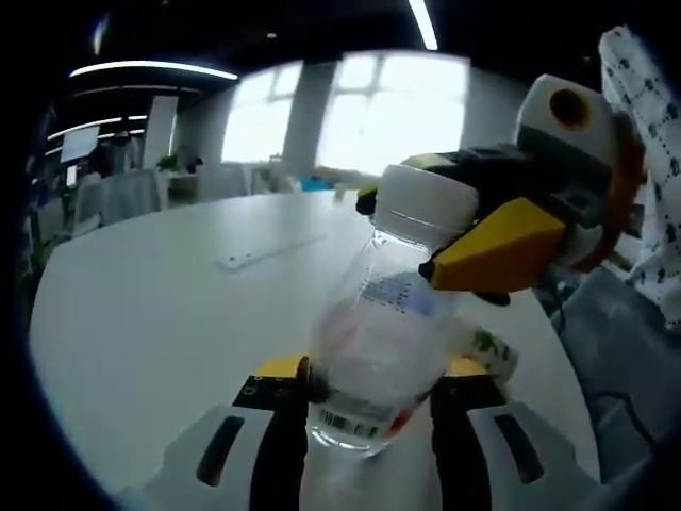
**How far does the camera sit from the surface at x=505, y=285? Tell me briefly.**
That's 0.06 metres.

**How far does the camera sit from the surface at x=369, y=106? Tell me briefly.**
That's 2.30 metres.

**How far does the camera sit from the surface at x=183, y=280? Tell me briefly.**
That's 0.26 metres.

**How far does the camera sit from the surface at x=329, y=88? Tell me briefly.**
That's 2.37 metres.

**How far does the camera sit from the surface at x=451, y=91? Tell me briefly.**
That's 1.87 metres.

